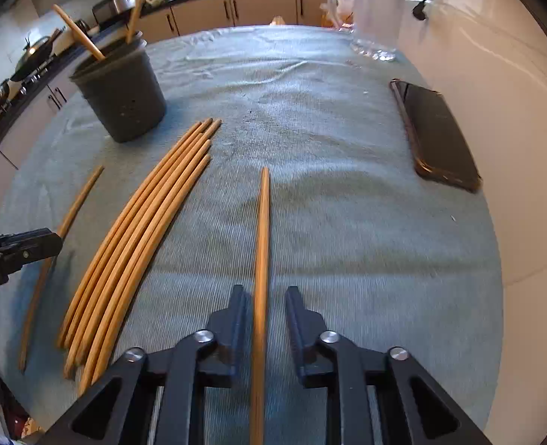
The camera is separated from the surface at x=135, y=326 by 11.8 centimeters.
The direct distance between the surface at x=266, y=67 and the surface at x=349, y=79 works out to 10.5 centimeters.
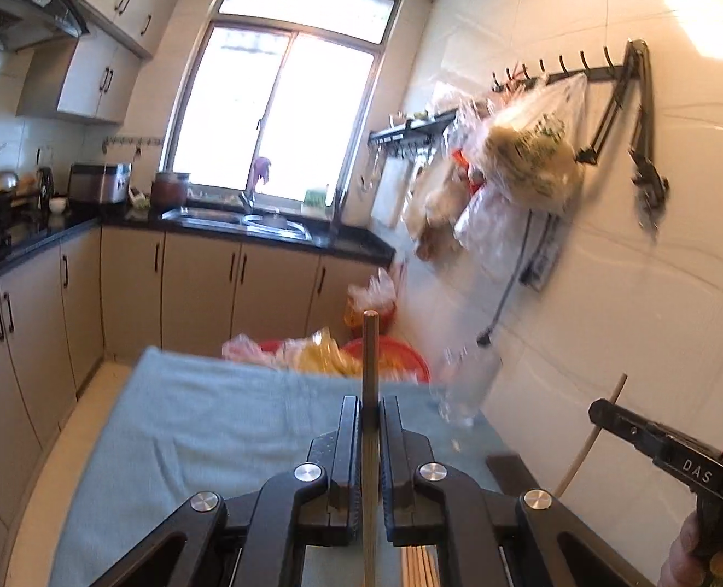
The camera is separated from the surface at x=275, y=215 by 178.8 centimeters.
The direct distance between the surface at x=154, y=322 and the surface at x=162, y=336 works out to 8.4 centimeters.
